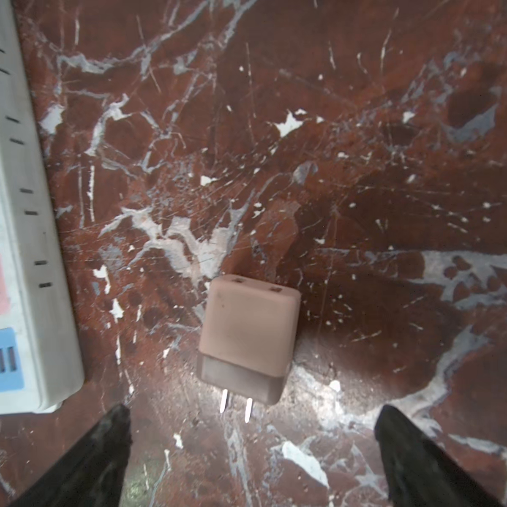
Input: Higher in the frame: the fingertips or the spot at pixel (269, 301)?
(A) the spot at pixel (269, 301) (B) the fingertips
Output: (A)
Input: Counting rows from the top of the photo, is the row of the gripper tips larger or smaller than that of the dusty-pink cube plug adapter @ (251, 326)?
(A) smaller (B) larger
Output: (B)
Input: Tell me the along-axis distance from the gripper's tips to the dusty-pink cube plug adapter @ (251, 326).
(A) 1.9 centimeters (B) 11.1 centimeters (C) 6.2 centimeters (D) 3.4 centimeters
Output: (D)
